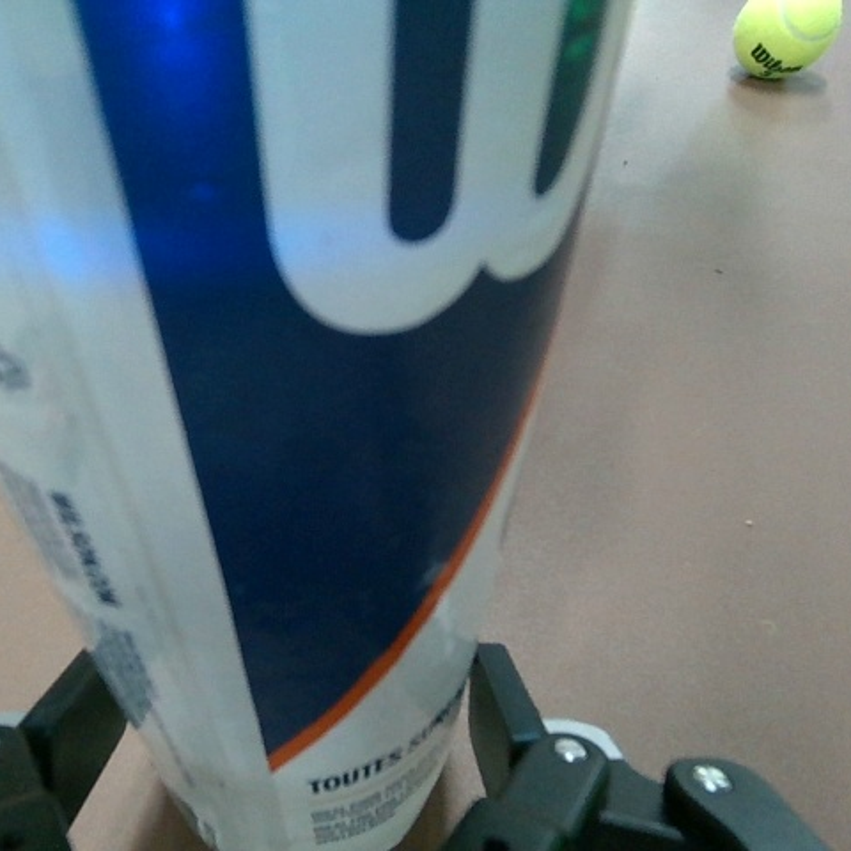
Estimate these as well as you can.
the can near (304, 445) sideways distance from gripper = 0.3 in to the right
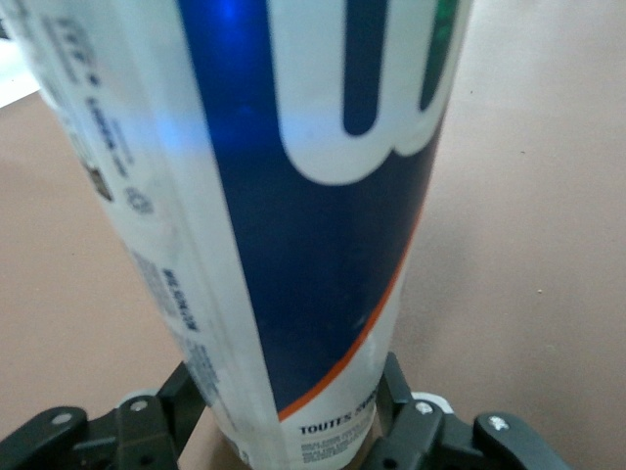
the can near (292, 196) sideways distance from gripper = 0.3 in to the right
